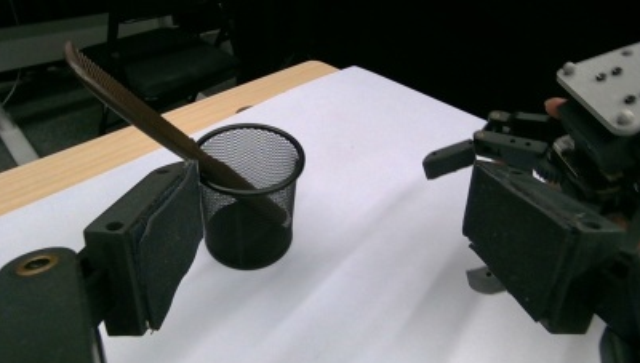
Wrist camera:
Query: Tell me the distance between the camera and the spot at pixel [540, 91]. I need it in inches. Round it. Number only.
Result: 40
Query: Let me know whether the spot at pixel [20, 91] is farther from the camera than 30 in. (Y/N)
Result: Y.
Query: Which has the larger depth value, the spot at pixel [388, 343] or the spot at pixel [455, 245]?
Result: spot at pixel [455, 245]
